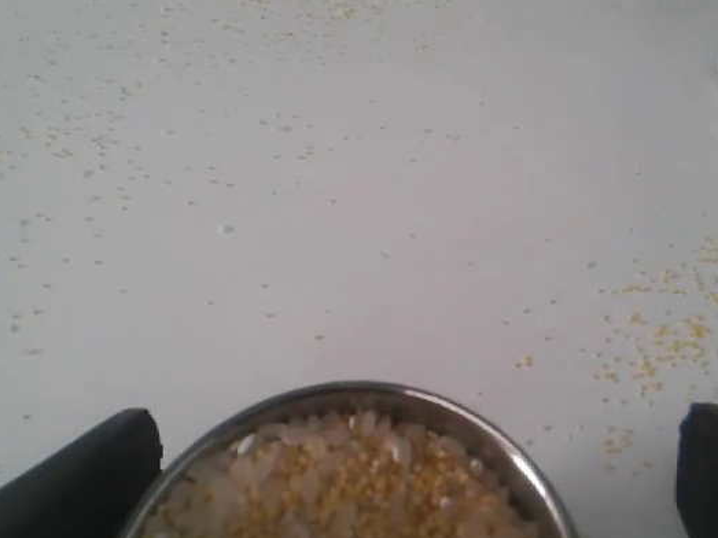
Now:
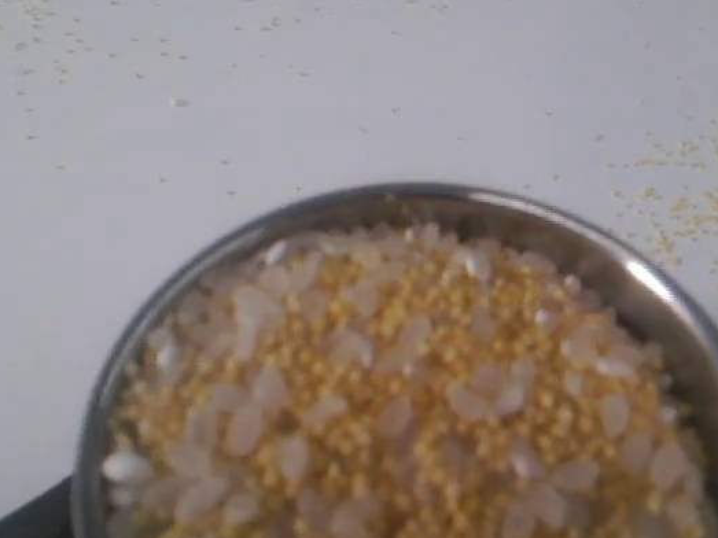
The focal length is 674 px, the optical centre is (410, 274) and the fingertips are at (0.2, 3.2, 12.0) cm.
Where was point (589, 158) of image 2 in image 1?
[582, 284]
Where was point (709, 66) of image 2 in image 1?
[692, 195]
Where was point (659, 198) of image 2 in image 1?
[644, 323]
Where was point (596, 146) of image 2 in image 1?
[588, 272]
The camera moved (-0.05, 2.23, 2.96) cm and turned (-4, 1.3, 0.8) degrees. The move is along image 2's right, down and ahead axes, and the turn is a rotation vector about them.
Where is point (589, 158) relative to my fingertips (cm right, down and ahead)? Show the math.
Match in image 1: (582, 284)
Lens distortion: small
Corrected for the turn = (582, 284) rotated by (4, -1.3, -0.8) degrees = (566, 235)
Parallax in y = 235 − 158 = 77 px
Pixels from centre = 235 − 274 = -39 px
Depth = (focal length × move down − pixels from centre × move ahead) / parallax = (674 × 2.23 − (-39) × 2.96) / 77 = (1503.02 − (-115.44)) / 77 = 1618.46 / 77 = 21.0 cm
Right of the camera = (x − centre x) × depth / focal length = (589 − 410) × 21.0 / 674 = 5.6 cm
Down from the camera = (y − centre y) × depth / focal length = (158 − 274) × 21.0 / 674 = -3.6 cm
From the fingertips = (right, down, depth) − fingertips = (5.6, -3.6, 21.0) − (0.2, 3.2, 12.0) = (5.4, -6.8, 9.0) cm
Is that point where the fingertips would close? no
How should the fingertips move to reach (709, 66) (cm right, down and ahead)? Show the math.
Match in image 1: (692, 195)
Lens distortion: small
Corrected for the turn = (692, 195) rotated by (4, -1.3, -0.8) degrees = (676, 144)
Parallax in y = 144 − 66 = 78 px
Pixels from centre = 144 − 274 = -130 px
Depth = (focal length × move down − pixels from centre × move ahead) / parallax = (674 × 2.23 − (-130) × 2.96) / 78 = (1503.02 − (-384.8)) / 78 = 1887.82 / 78 = 24.2 cm
Right of the camera ≈ 10.5 cm
Down from the camera ≈ -7.3 cm
From the fingertips = (right, down, depth) − fingertips = (10.5, -7.3, 24.2) − (0.2, 3.2, 12.0) = (10.3, -10.5, 12.2) cm
Is that point where the fingertips would close? no
